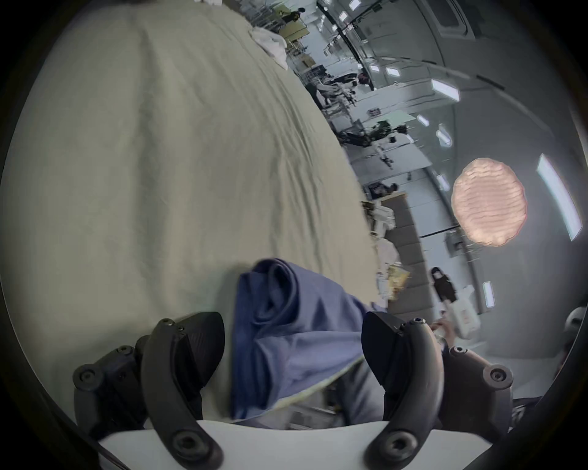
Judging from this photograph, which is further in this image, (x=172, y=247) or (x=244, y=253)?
(x=244, y=253)

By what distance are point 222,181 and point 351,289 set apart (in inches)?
14.99

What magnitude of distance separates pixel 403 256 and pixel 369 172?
2573 mm

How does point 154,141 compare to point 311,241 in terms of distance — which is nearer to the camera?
point 154,141

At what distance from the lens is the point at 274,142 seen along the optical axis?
0.846ft

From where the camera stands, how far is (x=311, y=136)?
506 mm

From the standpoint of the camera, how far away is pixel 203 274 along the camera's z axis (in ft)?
0.364

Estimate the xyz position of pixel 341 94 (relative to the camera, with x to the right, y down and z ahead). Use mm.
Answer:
(1020, -3080, 2886)

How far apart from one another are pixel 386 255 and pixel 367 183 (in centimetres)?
236.0

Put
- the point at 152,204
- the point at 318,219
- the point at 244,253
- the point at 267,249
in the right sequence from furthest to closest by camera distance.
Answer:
the point at 318,219
the point at 267,249
the point at 244,253
the point at 152,204

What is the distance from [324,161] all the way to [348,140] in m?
2.621

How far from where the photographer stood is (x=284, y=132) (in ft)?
1.020

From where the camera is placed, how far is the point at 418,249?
3.492 ft

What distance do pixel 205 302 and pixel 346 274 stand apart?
1.141 ft

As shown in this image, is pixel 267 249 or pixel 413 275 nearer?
pixel 267 249

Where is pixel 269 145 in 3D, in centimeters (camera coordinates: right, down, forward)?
(-3.8, -13.8, 24.1)

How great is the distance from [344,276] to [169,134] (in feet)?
1.288

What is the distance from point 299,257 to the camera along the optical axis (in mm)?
232

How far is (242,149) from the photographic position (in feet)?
0.592

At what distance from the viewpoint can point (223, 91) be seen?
0.561 ft

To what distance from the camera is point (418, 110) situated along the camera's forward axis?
12.390ft

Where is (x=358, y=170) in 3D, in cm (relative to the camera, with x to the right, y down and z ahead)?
(134.9, -136.0, 333.7)

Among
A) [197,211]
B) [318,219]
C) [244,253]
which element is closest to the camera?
[197,211]
